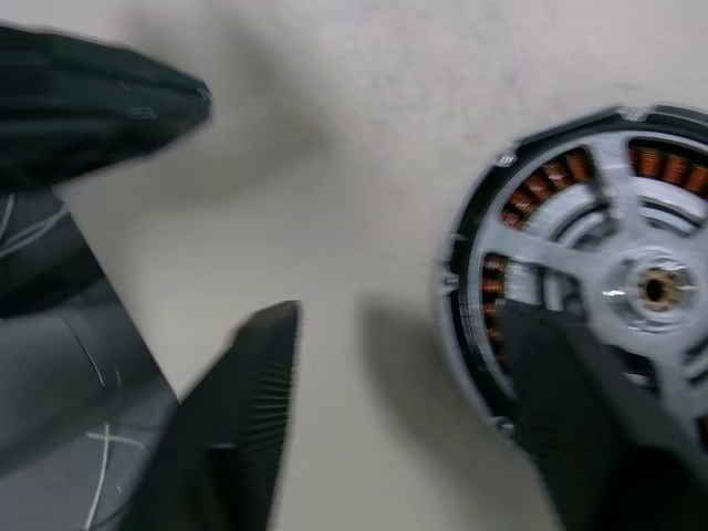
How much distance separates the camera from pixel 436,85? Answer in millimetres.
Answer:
146 millimetres.
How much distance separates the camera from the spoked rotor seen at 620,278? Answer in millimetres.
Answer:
108 millimetres.
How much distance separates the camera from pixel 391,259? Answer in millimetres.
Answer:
136 millimetres.
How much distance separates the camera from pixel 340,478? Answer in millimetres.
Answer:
123 millimetres.
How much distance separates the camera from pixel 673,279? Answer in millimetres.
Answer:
107 millimetres.
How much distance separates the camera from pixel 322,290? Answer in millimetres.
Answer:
136 millimetres.
